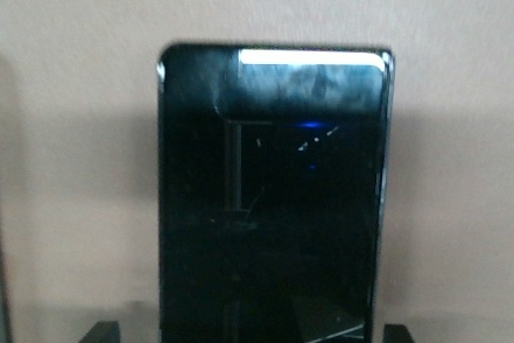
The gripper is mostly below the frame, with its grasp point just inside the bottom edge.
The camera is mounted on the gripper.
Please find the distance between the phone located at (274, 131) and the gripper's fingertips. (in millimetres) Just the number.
78

